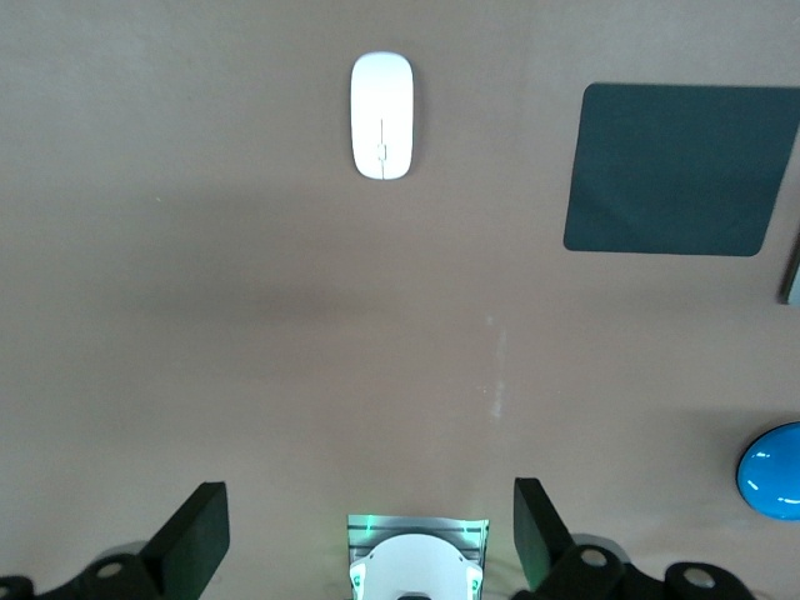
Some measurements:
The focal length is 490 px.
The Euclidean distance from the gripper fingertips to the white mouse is 388mm.
